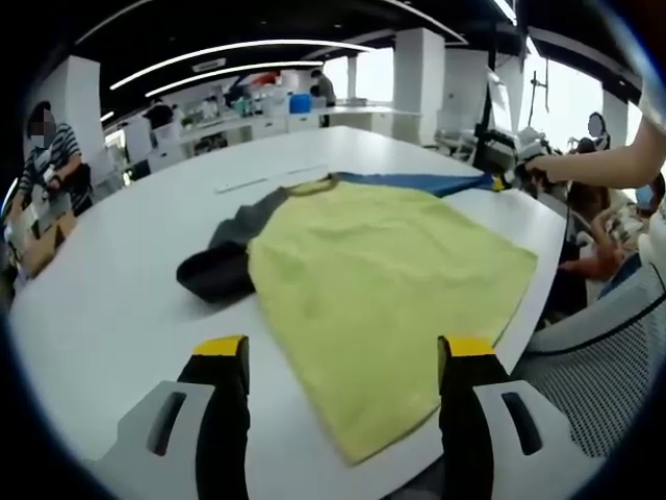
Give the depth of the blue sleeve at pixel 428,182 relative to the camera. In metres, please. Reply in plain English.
Maybe 0.454 meters.

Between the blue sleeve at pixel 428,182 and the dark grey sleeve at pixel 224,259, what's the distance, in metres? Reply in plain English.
It comes to 0.428 meters.

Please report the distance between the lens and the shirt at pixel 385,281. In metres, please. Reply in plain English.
Its depth is about 0.231 meters.

